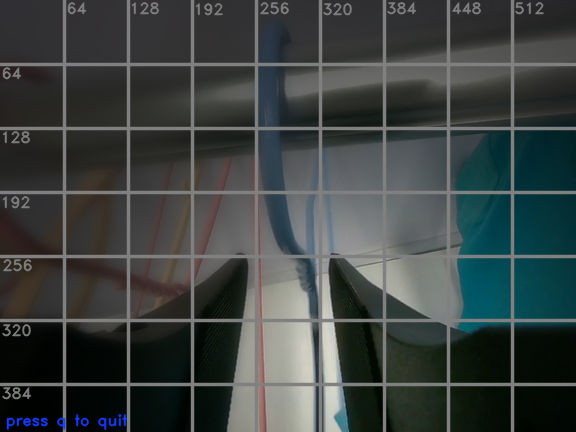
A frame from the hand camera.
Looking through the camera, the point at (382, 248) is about 0.601 m away.
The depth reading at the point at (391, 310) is 0.088 m.
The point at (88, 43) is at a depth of 0.280 m.
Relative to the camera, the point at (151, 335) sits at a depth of 0.068 m.
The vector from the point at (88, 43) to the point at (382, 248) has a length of 0.492 m.
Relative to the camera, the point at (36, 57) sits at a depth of 0.282 m.
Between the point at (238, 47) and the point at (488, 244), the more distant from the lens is the point at (488, 244).
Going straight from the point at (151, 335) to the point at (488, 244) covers 0.374 m.
